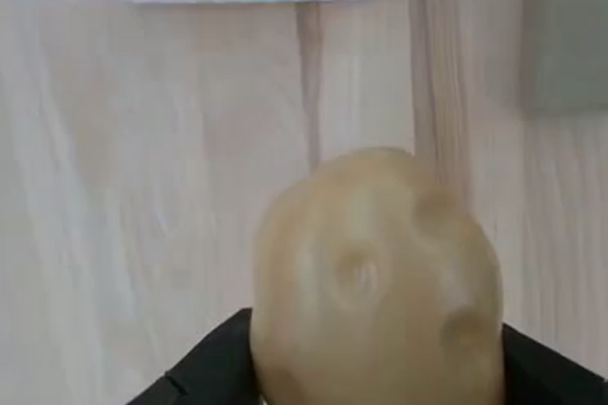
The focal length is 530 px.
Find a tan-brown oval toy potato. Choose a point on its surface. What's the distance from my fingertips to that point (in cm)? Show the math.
Where the fingertips would meet: at (380, 342), depth ≈ 11.0 cm
Tan-brown oval toy potato: at (376, 348), depth ≈ 7.9 cm
Ahead = object depth − fingertip depth = 7.9 − 11.0 = -3.1 cm
Right of the fingertips ≈ -0.3 cm
Down from the fingertips ≈ -0.4 cm
Straight-line distance = √(ahead² + right² + down²) = √((-3.1)² + (-0.3)² + (-0.4)²) = 3.1 cm
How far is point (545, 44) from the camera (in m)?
0.208
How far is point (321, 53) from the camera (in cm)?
22.9
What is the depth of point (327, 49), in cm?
22.8
